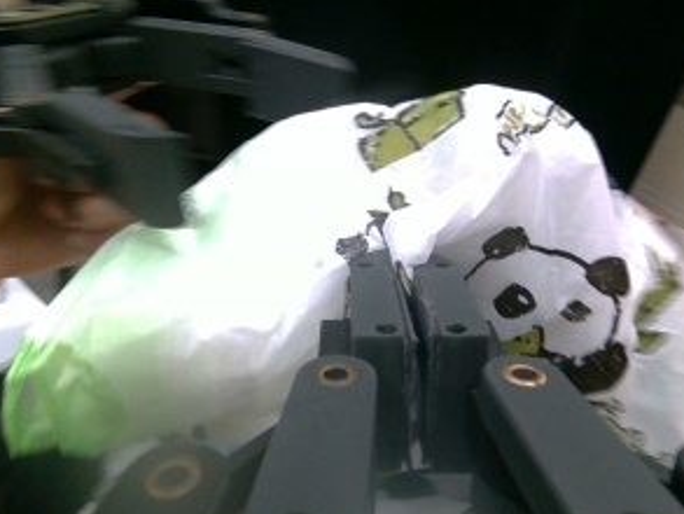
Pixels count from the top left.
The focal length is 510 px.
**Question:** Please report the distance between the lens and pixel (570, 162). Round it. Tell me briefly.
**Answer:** 12 centimetres.

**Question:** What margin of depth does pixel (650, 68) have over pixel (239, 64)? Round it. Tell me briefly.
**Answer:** The gap is 108 centimetres.

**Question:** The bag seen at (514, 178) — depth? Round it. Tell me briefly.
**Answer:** It's about 11 centimetres away.

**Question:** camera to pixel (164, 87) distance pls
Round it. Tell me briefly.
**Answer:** Somewhere near 19 centimetres.

